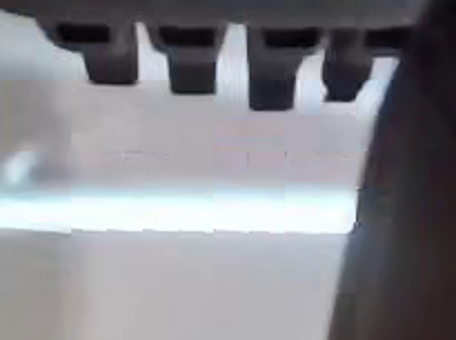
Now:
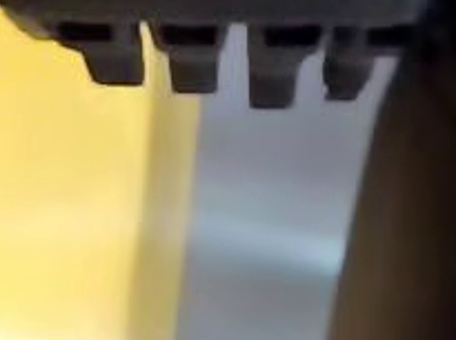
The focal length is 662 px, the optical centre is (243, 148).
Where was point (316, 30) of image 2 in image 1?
on the gripper
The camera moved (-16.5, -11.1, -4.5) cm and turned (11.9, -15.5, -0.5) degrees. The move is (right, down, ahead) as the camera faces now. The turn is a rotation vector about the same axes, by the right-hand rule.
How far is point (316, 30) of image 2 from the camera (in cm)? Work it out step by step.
Same point in image 1: it moves with the camera, so can't triangulate
Depth ≈ 9.6 cm
